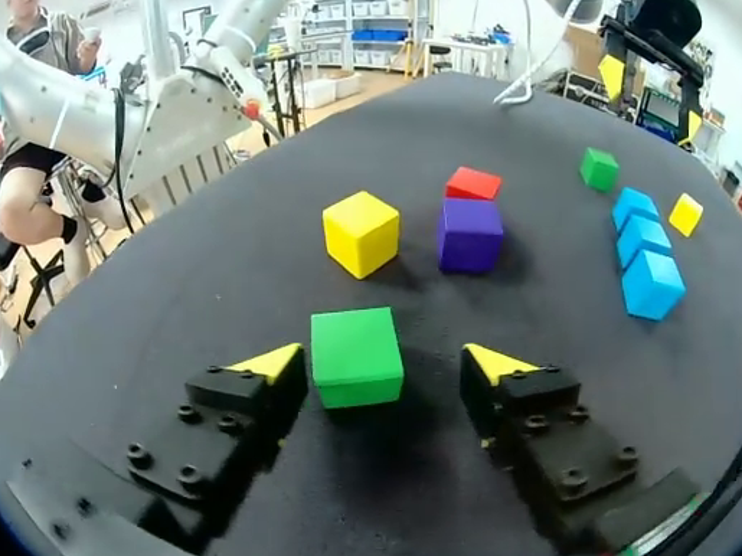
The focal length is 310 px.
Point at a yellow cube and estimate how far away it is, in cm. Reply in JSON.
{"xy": [360, 222], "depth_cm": 14.9}
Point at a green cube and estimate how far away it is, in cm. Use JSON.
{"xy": [358, 369], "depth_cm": 9.4}
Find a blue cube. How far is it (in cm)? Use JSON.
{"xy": [651, 283], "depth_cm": 12.4}
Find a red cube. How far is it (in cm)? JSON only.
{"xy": [473, 185], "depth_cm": 18.1}
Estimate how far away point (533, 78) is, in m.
3.340
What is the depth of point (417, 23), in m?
3.501
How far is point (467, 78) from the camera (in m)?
0.583
